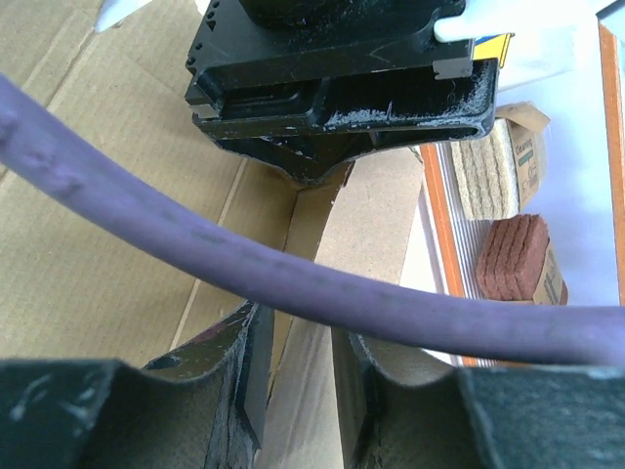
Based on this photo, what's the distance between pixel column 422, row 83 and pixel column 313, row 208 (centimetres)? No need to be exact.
13 cm

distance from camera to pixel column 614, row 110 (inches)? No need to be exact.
11 in

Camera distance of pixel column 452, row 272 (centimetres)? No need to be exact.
38 cm

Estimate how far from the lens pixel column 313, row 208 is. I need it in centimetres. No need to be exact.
24 cm

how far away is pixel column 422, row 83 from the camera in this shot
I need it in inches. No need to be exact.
4 in

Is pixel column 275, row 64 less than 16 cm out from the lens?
yes

